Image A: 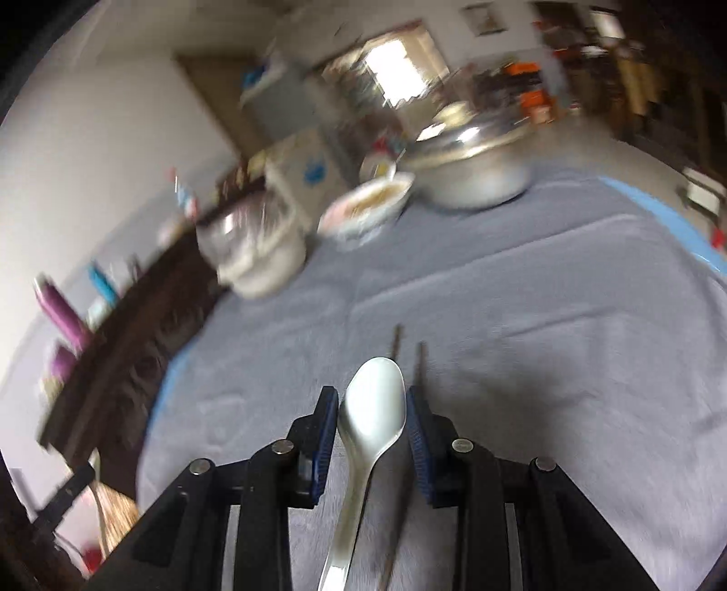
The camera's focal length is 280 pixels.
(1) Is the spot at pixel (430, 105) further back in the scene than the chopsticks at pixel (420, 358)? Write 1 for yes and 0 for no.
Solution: 1
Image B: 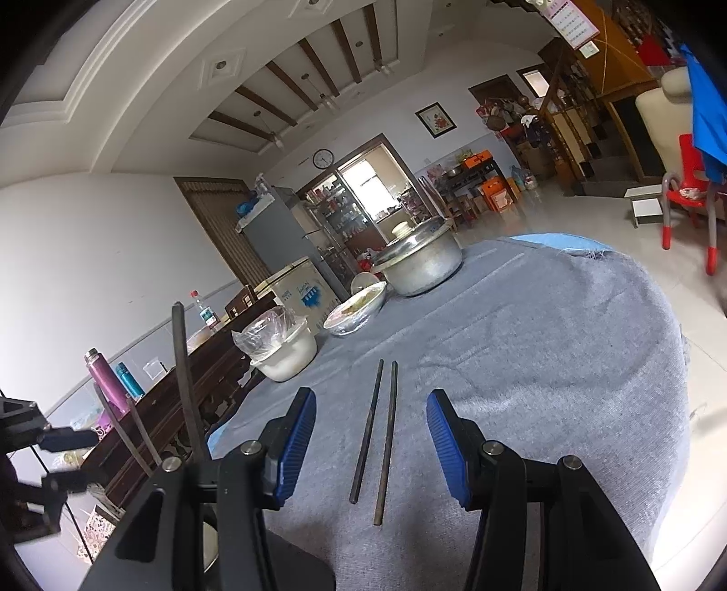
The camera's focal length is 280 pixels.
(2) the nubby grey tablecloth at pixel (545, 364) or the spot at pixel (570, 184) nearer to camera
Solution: the nubby grey tablecloth at pixel (545, 364)
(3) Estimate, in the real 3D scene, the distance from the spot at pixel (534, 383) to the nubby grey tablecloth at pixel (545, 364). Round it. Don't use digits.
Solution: one inch
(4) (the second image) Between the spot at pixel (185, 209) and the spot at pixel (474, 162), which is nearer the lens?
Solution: the spot at pixel (185, 209)
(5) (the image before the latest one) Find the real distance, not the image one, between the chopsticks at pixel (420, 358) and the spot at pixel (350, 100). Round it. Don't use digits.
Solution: one hundred eighty-five inches
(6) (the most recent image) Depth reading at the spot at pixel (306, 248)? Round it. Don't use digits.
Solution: one hundred twenty inches
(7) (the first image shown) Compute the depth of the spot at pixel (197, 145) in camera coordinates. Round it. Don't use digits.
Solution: sixty-four inches
